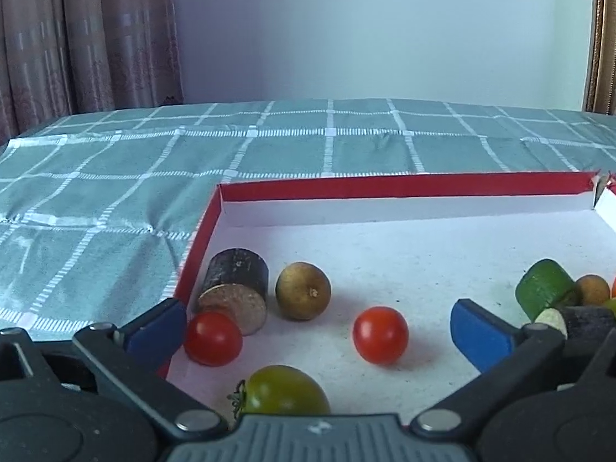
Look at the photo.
Input: Compare the depth of the green tomato and the brown longan. Which is farther?
Output: brown longan
Input: How wide is the brown longan where the fingers would close on it? (in metres) No need to be exact. Just the number.
Output: 0.03
Input: Camera-to-red-rimmed white tray range? (in metres) No need to be exact. Just the number.
Output: 0.29
